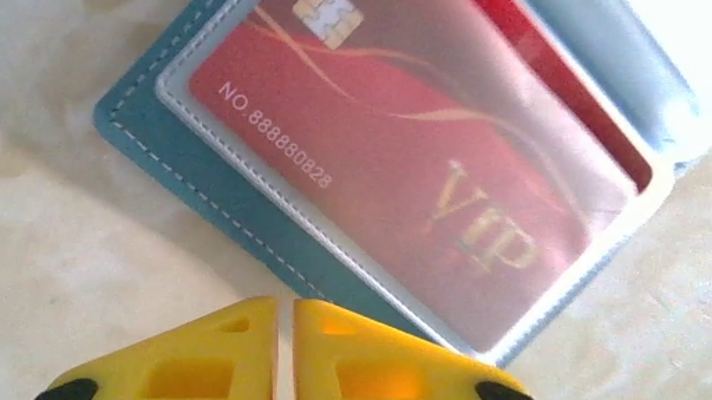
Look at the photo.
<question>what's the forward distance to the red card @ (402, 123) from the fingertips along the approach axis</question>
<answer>2.4 cm forward.</answer>
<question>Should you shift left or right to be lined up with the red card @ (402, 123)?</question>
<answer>From what I can see, right.</answer>
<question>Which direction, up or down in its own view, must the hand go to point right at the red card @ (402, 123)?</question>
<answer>Up, in the image.</answer>
